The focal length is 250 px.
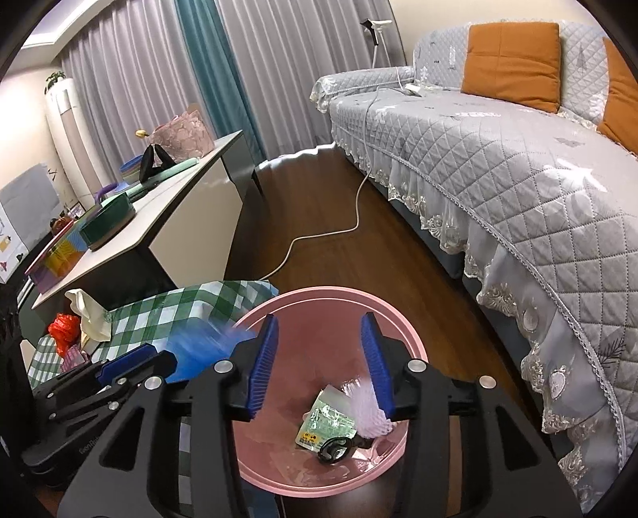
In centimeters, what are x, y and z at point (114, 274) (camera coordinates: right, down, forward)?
(-33.9, 2.2, 30.1)

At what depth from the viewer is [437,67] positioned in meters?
0.968

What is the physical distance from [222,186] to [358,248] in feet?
1.591

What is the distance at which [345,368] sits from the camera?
15.35 inches

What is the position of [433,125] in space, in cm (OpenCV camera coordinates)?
(22.3, -26.5, 38.7)

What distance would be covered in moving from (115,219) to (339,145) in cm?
125.0

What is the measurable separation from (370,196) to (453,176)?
69.0cm

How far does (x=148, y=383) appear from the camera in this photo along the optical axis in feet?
0.203

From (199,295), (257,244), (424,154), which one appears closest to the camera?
(199,295)

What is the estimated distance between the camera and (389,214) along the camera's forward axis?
35.55 inches

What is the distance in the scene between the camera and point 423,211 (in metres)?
0.538

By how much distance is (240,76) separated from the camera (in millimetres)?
1464

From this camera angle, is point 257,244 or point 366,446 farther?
point 257,244

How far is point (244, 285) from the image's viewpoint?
0.408 meters

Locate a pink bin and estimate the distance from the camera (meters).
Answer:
(319, 294), 0.317 meters

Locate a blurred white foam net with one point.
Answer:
(367, 411)

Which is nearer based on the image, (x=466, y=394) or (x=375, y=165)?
(x=466, y=394)

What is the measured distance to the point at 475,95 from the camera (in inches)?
26.42

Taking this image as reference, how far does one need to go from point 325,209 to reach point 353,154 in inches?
12.63

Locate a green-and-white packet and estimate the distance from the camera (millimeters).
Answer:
(327, 422), 388 millimeters
